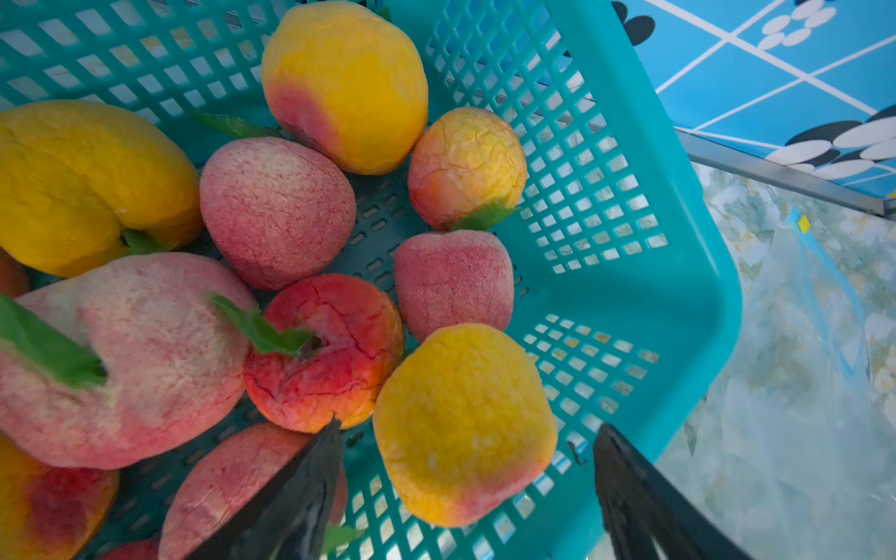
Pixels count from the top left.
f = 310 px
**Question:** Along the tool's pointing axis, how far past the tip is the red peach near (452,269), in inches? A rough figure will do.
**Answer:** Estimated 3 in.

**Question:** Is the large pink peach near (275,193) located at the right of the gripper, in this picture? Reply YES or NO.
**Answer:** NO.

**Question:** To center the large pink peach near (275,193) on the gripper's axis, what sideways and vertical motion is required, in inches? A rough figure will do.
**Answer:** You'd move 3 in to the left and 2 in up.

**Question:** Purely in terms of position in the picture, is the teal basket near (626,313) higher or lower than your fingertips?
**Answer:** In the picture, the teal basket near (626,313) appears higher than the fingertips.

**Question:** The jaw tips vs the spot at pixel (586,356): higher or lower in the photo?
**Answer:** The jaw tips are lower in the photo.

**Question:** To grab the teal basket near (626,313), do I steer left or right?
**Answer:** The answer is right.

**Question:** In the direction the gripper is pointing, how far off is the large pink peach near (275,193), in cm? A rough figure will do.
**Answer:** 6 cm ahead.

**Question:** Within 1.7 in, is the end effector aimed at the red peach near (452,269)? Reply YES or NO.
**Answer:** YES.

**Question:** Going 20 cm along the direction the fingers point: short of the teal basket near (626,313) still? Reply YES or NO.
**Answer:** NO.

